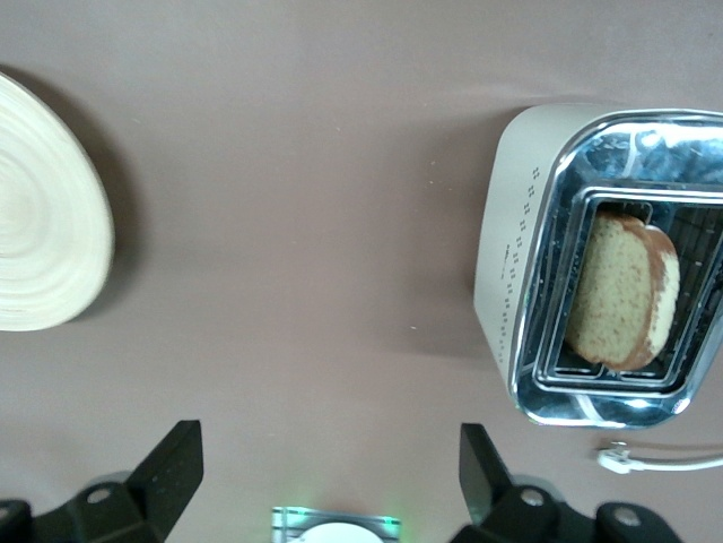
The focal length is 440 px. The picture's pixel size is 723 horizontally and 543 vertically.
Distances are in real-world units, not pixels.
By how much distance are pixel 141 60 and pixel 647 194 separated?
462 mm

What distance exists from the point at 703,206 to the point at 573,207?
0.08m

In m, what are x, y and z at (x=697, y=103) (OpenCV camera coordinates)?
(0.329, -0.168, 0.428)

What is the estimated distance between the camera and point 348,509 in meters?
0.66

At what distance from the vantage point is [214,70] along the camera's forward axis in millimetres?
432

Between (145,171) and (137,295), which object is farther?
(137,295)

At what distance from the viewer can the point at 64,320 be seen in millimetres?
506

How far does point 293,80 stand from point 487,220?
9.40 inches

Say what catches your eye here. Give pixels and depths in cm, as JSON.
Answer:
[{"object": "speckled brown bread slice", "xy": [623, 292], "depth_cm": 29.7}]

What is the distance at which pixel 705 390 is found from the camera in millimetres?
555

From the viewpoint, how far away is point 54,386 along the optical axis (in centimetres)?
58.5

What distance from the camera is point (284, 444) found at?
24.04 inches

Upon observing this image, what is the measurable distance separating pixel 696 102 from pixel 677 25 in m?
0.08

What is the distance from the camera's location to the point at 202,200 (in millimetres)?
483

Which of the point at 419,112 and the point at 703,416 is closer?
the point at 419,112

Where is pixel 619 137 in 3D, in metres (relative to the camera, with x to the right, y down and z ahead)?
(0.162, -0.086, 0.274)

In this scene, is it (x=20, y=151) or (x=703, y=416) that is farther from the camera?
(x=703, y=416)

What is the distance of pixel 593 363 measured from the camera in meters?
0.35
